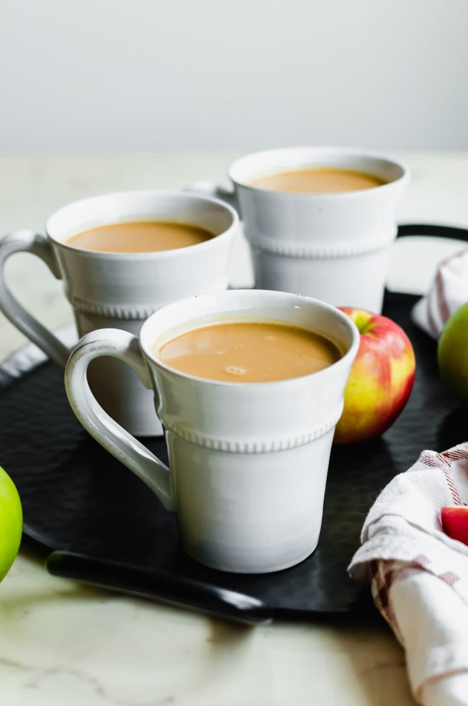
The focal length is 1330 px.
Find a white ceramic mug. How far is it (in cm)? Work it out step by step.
Position in the image: (228, 431)
Edge pixels: (163, 309), (298, 561)
Span in pixels = √((298 − 163)² + (561 − 309)²) = 286 px
Physical span ≈ 12.5 cm
Depth = focal length × physical span / span in pixels = 1330 × 12.5 / 286 = 58.1 cm
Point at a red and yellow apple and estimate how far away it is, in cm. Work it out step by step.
Position in the image: (376, 378)
Edge pixels: (363, 441), (386, 316)
Span in pixels = √((386 − 363)² + (441 − 316)²) = 127 px
Physical span ≈ 6.5 cm
Depth = focal length × physical span / span in pixels = 1330 × 6.5 / 127 = 68.1 cm
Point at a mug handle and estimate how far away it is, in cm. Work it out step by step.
Position in the image: (103, 420)
Edge pixels: (86, 334), (169, 510)
Span in pixels = √((169 − 86)² + (510 − 334)²) = 195 px
Physical span ≈ 8.9 cm
Depth = focal length × physical span / span in pixels = 1330 × 8.9 / 195 = 60.7 cm
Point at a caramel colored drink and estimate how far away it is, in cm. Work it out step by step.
Position in the image: (248, 351)
Edge pixels: (153, 351), (339, 351)
Span in pixels = 339 − 153 = 186 px
Physical span ≈ 8.3 cm
Depth = focal length × physical span / span in pixels = 1330 × 8.3 / 186 = 59.3 cm
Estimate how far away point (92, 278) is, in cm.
66.4
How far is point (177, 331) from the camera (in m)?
0.612
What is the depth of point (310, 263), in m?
0.769
